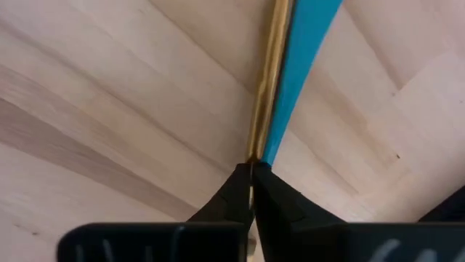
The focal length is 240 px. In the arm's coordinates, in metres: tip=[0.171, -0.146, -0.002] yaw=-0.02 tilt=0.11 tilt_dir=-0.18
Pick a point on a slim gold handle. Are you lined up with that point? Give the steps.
Slim gold handle: at (253, 148)
Going straight down, the gripper lands at: (250, 162)
Error right in the image ≈ 0.001 m
Error up in the image ≈ 0.009 m
Image right, in the arm's axes = (cos(yaw), sin(yaw)) = (cos(-0.02), sin(-0.02)) = (1.000, -0.020)
Image up, in the arm's axes = (-sin(yaw), cos(yaw)) = (0.020, 1.000)
Move = error right × image right + error up × image up = 0.001 × (1.000, -0.020) + 0.009 × (0.020, 1.000) = (0.001, 0.009) m
Goal = tip + move = (0.171, -0.146) + (0.001, 0.009) = (0.172, -0.137) m
Distance to move = √(0.001² + 0.009²) = 0.009 m
Lined up (within 0.02 m)? 0.009 < 0.02, so yes
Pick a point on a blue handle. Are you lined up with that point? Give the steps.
Blue handle: at (285, 116)
Going straight down, the gripper lands at: (250, 162)
Error right in the image ≈ 0.015 m
Error up in the image ≈ 0.025 m
Image right, in the arm's axes = (cos(yaw), sin(yaw)) = (cos(-0.02), sin(-0.02)) = (1.000, -0.020)
Image up, in the arm's axes = (-sin(yaw), cos(yaw)) = (0.020, 1.000)
Move = error right × image right + error up × image up = 0.015 × (1.000, -0.020) + 0.025 × (0.020, 1.000) = (0.015, 0.025) m
Goal = tip + move = (0.171, -0.146) + (0.015, 0.025) = (0.186, -0.121) m
Distance to move = √(0.015² + 0.025²) = 0.029 m
Lined up (within 0.02 m)? 0.029 ≥ 0.02, so no
